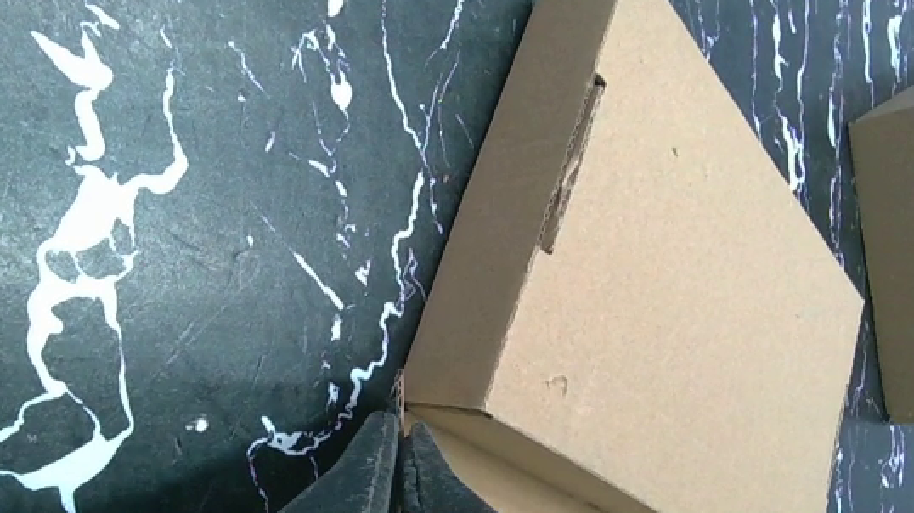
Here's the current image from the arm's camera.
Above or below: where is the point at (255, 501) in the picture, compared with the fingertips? below
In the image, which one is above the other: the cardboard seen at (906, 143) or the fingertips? the cardboard seen at (906, 143)
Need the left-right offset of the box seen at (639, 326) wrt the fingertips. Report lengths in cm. 6.3 right
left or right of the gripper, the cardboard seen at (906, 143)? right
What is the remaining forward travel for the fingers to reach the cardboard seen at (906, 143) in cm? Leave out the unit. 23.0
